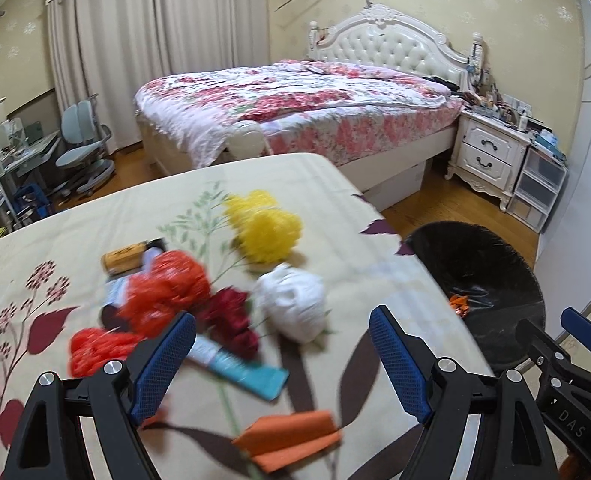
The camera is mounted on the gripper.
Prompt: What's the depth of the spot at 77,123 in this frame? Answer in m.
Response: 1.538 m

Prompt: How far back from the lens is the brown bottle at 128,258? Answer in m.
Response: 0.219 m

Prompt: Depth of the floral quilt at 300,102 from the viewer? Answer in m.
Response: 0.748 m

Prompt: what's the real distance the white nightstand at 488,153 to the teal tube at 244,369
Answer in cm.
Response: 189.4 cm

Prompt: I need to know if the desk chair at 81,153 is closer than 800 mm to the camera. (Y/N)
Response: N

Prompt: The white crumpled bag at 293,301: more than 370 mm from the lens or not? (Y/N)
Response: N

